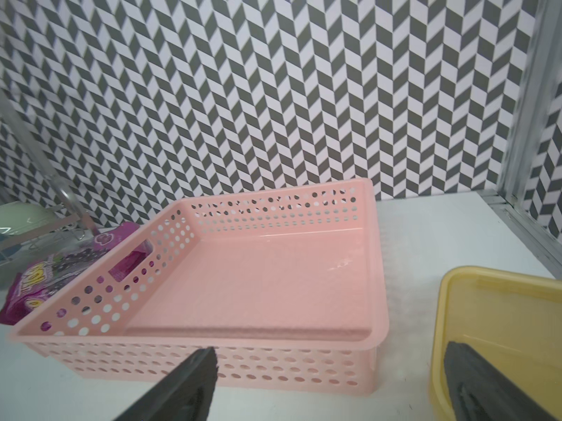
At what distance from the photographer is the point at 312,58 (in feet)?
1.248

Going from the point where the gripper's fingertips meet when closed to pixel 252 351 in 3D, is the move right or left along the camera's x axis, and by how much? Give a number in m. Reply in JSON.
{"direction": "left", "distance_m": 0.034}

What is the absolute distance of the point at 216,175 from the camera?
1.709 feet

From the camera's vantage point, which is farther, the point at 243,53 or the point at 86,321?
the point at 243,53

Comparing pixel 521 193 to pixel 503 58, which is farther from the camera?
pixel 521 193

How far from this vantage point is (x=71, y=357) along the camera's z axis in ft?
0.788

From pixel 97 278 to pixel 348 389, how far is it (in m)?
0.305

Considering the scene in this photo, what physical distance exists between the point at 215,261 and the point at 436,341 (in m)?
0.315

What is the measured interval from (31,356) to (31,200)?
0.552 meters

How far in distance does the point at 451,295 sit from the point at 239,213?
30.6cm

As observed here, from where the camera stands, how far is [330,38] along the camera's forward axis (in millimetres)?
363

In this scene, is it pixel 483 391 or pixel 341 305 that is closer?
pixel 483 391

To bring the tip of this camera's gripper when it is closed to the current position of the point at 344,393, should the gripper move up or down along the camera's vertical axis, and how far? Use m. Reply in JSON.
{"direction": "down", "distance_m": 0.085}

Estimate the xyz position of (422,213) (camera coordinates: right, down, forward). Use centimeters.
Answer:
(23.7, 0.5, 37.4)

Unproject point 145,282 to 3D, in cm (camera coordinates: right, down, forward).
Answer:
(-19.1, 9.6, 35.4)

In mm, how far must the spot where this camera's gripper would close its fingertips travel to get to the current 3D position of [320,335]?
162

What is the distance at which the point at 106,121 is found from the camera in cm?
52.6

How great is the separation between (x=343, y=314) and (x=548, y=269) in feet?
0.866

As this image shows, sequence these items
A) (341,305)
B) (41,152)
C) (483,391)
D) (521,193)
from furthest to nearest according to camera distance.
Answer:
(41,152) → (521,193) → (341,305) → (483,391)

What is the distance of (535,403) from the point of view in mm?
54

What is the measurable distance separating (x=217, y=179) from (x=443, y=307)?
1.511ft

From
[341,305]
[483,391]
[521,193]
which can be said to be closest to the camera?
[483,391]

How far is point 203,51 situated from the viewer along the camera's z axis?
416 millimetres

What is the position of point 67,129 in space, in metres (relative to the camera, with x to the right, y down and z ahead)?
(-0.449, -0.160, 0.552)

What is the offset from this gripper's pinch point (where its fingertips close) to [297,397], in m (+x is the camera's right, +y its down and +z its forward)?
(0.000, 0.094, 0.102)

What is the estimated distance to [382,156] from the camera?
0.423 m

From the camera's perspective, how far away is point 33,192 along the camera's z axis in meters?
0.685
